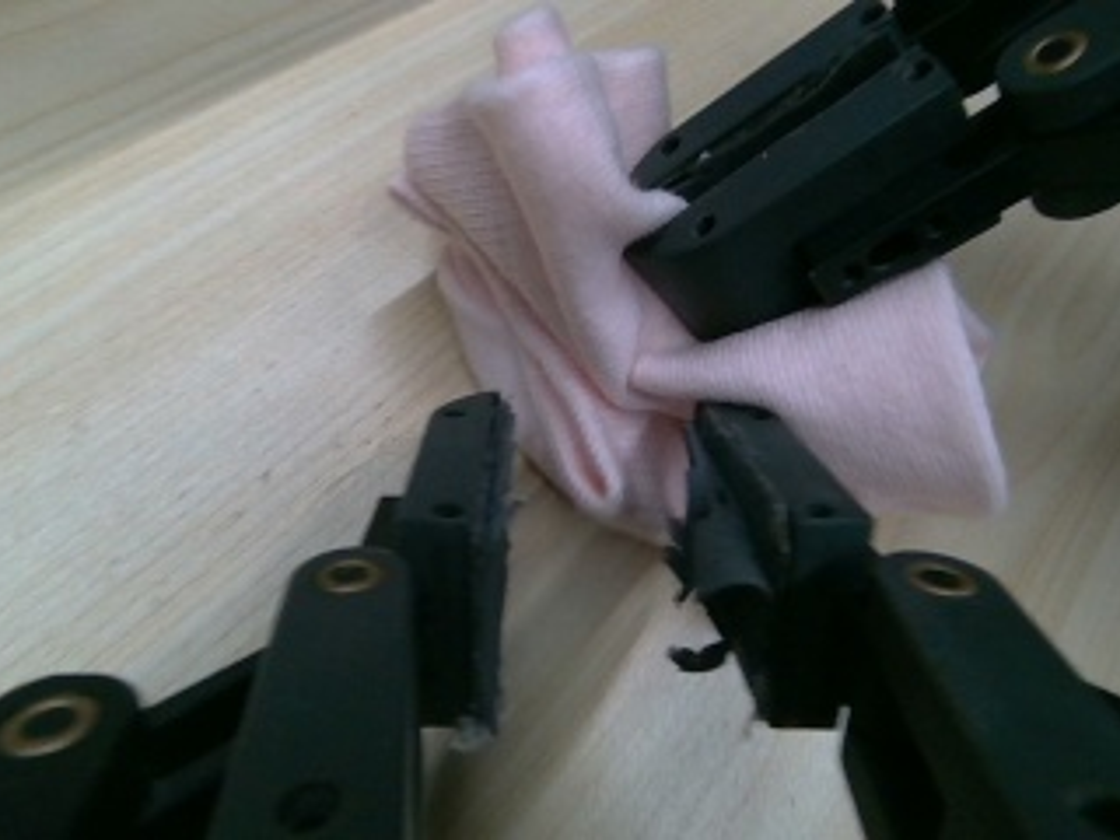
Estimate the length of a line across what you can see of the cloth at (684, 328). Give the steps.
Actual size: about 8.1 cm
Endpoints: (411, 129), (934, 510)
Size in pixels = sqrt((934 - 411)^2 + (510 - 129)^2) = 647 px
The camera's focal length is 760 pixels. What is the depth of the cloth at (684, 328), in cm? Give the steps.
Depth = focal length * actual size / size in pixels = 760 * 8.1 / 647 = 9.5 cm
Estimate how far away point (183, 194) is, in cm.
12.8
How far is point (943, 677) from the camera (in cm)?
5.4
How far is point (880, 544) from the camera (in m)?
0.13
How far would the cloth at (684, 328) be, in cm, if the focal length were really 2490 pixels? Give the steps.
Depth = focal length * actual size / size in pixels = 2490 * 8.1 / 647 = 31.2 cm
